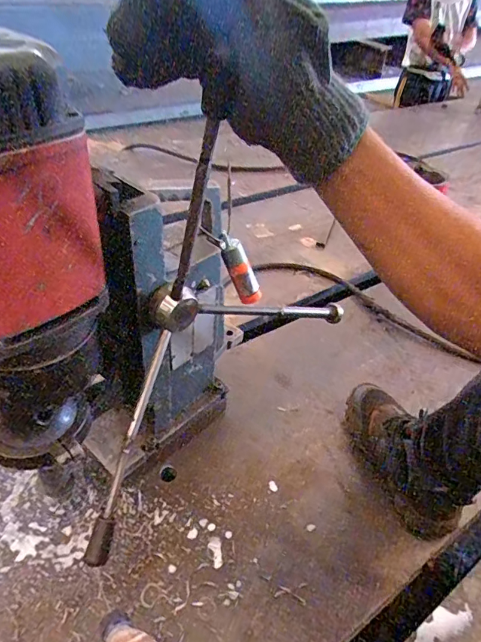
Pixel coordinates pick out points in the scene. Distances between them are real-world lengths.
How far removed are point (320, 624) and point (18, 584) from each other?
0.39 metres

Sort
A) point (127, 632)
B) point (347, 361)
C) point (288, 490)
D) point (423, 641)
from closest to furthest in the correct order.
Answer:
point (127, 632), point (423, 641), point (288, 490), point (347, 361)

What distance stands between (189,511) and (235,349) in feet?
1.08

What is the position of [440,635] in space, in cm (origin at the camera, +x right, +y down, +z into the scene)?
(25.9, 40.7, 57.9)

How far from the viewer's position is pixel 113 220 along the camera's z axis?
415 mm

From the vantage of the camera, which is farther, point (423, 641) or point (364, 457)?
point (364, 457)

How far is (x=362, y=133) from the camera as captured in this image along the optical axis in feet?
0.91

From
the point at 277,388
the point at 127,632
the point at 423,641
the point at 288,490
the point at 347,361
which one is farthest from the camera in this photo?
the point at 347,361

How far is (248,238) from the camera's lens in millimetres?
1252

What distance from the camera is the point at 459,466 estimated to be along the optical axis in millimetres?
492

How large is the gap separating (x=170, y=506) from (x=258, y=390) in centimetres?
26.1

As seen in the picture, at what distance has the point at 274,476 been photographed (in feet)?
2.37

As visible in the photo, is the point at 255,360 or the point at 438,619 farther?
the point at 255,360

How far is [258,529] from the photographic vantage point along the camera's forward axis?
661 millimetres

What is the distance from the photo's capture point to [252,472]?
0.72m

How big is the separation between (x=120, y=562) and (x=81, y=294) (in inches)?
15.67

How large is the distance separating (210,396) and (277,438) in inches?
5.57

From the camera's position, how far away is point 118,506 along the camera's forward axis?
656 mm

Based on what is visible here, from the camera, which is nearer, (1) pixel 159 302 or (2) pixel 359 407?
(1) pixel 159 302

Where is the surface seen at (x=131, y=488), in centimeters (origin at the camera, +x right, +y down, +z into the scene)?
(-16.5, 25.4, 67.5)

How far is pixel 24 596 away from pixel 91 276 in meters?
0.44

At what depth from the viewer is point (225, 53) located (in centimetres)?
28.4

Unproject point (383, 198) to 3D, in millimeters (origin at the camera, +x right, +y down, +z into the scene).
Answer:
(99, -84, 308)
